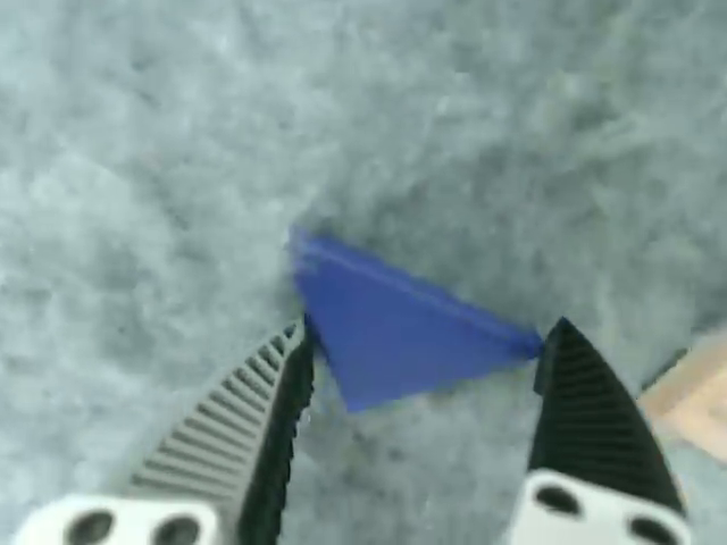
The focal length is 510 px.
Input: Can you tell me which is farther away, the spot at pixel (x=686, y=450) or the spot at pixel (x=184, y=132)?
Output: the spot at pixel (x=686, y=450)
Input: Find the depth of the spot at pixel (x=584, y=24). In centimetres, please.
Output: 9cm
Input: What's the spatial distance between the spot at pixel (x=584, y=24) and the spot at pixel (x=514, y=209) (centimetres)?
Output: 4cm
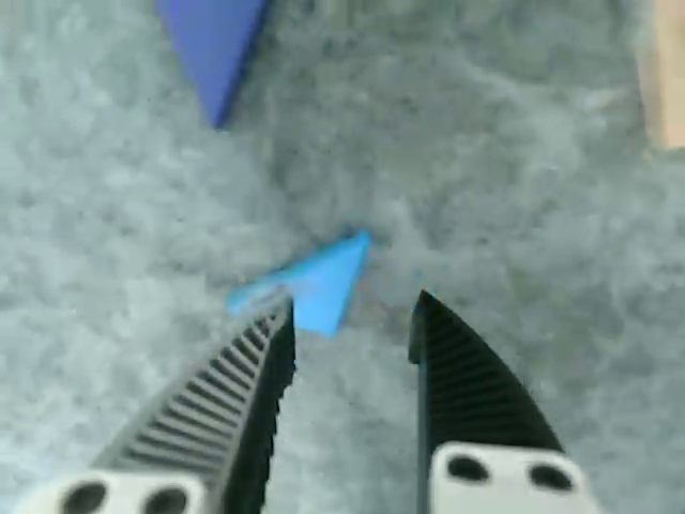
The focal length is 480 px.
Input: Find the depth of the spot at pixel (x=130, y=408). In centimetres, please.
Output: 16cm
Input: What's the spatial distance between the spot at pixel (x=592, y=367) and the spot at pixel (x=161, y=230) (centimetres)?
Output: 14cm
